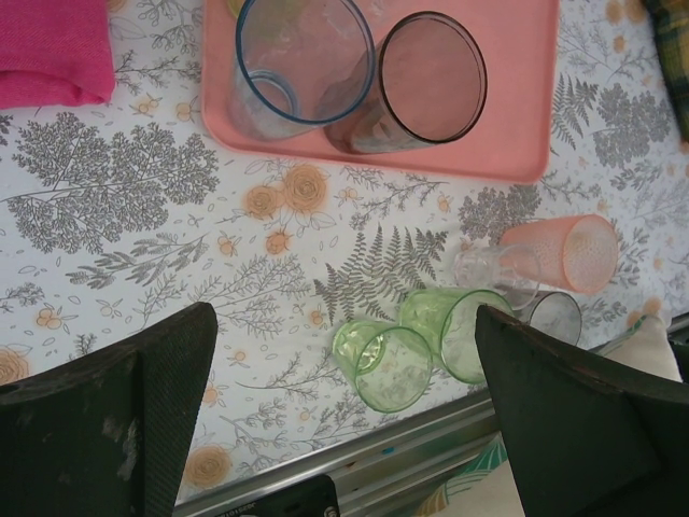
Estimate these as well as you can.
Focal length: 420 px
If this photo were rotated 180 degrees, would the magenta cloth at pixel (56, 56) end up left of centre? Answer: no
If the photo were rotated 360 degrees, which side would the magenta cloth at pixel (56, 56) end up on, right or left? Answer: left
